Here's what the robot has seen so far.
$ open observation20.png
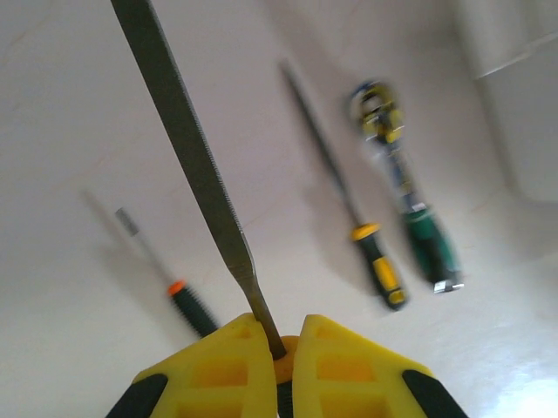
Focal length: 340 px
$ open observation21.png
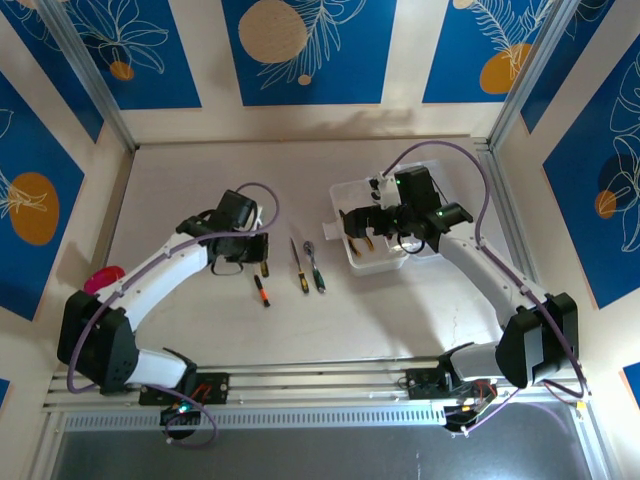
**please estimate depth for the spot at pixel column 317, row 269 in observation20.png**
0.219 m.

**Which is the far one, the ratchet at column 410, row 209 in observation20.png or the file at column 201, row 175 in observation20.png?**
The ratchet.

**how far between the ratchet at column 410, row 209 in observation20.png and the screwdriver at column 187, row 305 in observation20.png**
0.148 m.

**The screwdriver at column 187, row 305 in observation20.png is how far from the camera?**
0.190 m.

